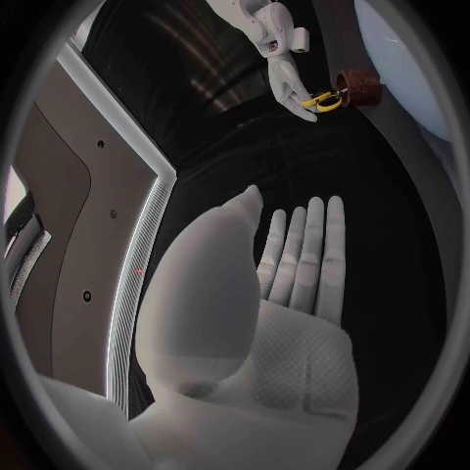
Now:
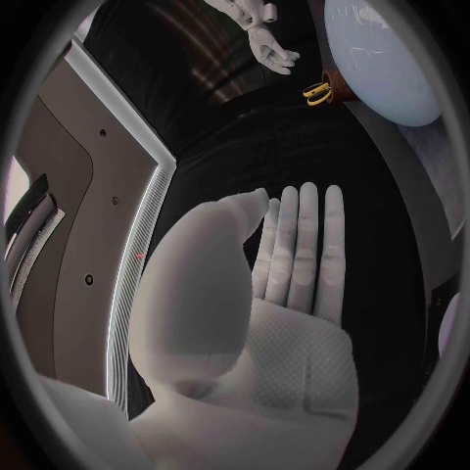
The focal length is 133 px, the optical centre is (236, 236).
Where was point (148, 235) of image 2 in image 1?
[148, 249]
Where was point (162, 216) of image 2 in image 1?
[162, 230]
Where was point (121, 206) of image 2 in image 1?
[120, 219]
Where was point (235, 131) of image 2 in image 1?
[236, 140]
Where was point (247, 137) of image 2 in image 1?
[248, 146]
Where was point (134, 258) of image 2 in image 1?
[134, 273]
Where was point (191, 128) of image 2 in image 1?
[191, 138]
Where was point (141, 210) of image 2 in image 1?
[140, 223]
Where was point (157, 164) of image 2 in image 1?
[156, 175]
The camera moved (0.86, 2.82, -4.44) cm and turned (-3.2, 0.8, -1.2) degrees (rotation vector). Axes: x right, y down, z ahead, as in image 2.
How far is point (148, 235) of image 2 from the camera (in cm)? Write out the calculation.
Match in image 1: (148, 249)
Lens distortion: too large to triangulate
Depth by eye ≈ 106.6 cm
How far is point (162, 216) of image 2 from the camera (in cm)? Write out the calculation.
Match in image 1: (162, 230)
Lens distortion: too large to triangulate
Depth by eye ≈ 110.0 cm
